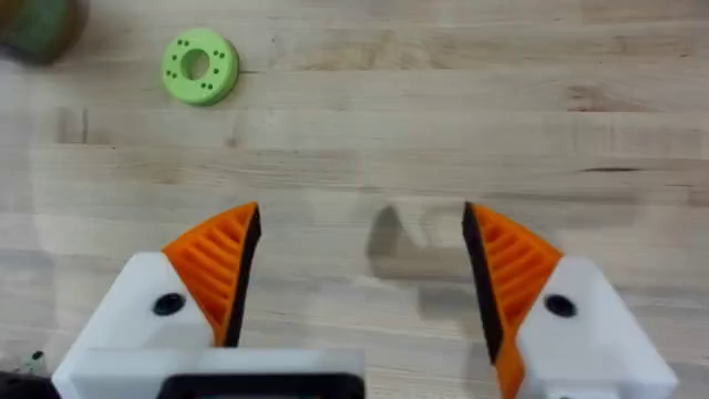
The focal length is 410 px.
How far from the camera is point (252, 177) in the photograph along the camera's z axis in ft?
1.542

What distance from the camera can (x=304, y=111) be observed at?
1.522 ft

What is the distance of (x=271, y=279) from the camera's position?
45.8 cm

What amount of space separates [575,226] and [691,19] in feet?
0.767

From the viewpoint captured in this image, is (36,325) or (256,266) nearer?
(256,266)

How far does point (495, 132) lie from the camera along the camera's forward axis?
1.398 ft

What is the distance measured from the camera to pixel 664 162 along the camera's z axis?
397 mm

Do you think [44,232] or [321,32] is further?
[44,232]

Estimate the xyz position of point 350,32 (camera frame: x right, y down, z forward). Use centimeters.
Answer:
(-1.0, -18.3, 46.0)

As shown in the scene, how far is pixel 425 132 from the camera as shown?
17.27 inches

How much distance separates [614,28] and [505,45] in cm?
10.7

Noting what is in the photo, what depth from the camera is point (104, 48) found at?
1.689 ft

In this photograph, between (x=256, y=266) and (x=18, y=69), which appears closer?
(x=256, y=266)

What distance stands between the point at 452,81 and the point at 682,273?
0.960 ft

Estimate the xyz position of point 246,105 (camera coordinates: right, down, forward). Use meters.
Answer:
(-0.132, -0.103, 0.477)

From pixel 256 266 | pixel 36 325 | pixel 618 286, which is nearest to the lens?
pixel 618 286

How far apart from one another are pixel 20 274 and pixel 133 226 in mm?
171

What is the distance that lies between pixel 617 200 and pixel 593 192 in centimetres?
2.4

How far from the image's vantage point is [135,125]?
50.0cm

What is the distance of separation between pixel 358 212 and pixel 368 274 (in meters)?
0.068

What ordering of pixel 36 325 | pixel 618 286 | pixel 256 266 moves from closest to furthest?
1. pixel 618 286
2. pixel 256 266
3. pixel 36 325

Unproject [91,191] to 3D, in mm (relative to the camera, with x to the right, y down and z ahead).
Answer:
(-334, -3, 505)

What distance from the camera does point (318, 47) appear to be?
0.466 m
